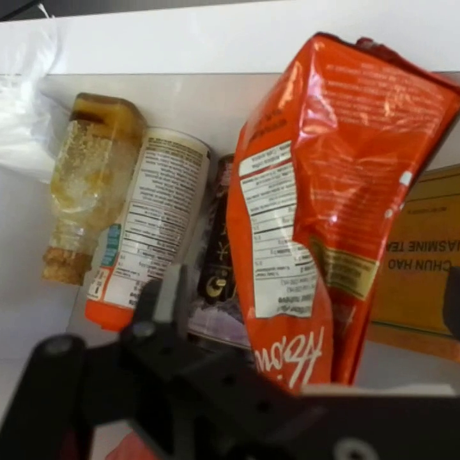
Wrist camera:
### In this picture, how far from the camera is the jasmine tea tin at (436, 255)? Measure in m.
0.271 meters

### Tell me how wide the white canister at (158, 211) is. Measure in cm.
5.1 centimeters

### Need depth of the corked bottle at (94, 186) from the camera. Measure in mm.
294 millimeters

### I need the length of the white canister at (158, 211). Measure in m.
0.145 meters

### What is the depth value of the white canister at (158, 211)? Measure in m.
0.322 meters

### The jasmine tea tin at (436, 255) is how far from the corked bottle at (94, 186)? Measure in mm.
209 millimeters

